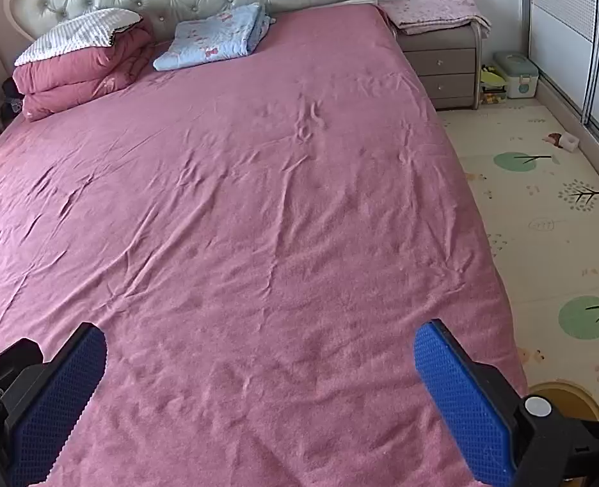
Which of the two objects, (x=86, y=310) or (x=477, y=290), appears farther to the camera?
(x=86, y=310)

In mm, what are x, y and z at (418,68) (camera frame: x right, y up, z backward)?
(570, 796, -1635)

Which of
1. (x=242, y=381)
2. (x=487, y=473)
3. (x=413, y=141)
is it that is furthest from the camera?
(x=413, y=141)

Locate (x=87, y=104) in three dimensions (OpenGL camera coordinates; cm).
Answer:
(-94.9, 62.0, -150.4)

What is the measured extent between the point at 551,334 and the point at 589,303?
194 millimetres

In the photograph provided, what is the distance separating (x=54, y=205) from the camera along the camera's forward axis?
0.958 metres

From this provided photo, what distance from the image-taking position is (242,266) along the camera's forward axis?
27.01 inches

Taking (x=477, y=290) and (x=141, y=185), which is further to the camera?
(x=141, y=185)

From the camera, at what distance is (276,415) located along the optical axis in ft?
1.611

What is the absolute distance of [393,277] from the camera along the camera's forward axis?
615 mm

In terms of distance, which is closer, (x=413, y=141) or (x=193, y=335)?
(x=193, y=335)

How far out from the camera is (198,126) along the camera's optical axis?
42.72 inches

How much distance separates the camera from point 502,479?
69 millimetres

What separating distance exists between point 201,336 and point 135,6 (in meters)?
1.831

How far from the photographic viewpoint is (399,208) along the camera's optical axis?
0.709 meters

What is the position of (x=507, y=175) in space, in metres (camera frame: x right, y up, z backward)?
(0.861, 0.262, -1.434)

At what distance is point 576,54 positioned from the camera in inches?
51.29

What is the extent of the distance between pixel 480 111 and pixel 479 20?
46.9 cm

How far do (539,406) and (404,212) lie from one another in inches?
25.31

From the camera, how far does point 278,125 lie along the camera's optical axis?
985mm

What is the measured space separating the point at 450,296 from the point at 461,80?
1.495m

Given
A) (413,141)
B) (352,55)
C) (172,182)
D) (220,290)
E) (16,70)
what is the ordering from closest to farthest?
1. (220,290)
2. (413,141)
3. (172,182)
4. (352,55)
5. (16,70)

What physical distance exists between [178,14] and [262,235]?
156.4 cm
